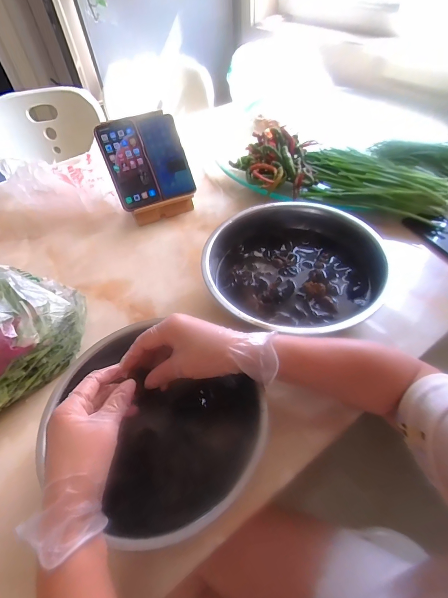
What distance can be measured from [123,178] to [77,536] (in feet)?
1.887

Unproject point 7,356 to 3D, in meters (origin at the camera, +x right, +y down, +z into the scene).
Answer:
(-0.265, 0.071, 0.390)

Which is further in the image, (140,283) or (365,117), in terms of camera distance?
(365,117)

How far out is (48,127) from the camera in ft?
3.699

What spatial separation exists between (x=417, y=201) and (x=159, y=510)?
664 mm

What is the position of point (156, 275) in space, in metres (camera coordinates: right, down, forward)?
(-0.118, -0.041, 0.557)

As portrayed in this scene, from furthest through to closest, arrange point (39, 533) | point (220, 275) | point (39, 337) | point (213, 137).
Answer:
point (213, 137), point (220, 275), point (39, 337), point (39, 533)

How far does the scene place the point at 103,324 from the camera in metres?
0.504

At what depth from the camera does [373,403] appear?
0.350m

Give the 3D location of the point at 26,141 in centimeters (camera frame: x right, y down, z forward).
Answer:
(-70.7, -56.1, 113.5)

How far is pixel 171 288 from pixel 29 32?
171.3 cm

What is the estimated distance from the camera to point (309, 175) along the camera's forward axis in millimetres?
637

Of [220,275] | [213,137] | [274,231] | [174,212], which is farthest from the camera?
[213,137]

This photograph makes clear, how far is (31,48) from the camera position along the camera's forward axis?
1.489 m

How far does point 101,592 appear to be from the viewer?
0.230 metres

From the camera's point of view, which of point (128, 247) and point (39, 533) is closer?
point (39, 533)

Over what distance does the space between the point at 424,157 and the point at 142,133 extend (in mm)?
586

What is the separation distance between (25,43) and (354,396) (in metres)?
2.004

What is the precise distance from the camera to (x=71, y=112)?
1.093 meters

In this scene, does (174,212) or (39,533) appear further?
(174,212)

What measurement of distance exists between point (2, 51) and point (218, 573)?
2.153 metres

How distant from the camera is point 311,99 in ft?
4.074

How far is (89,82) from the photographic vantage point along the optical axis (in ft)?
3.800
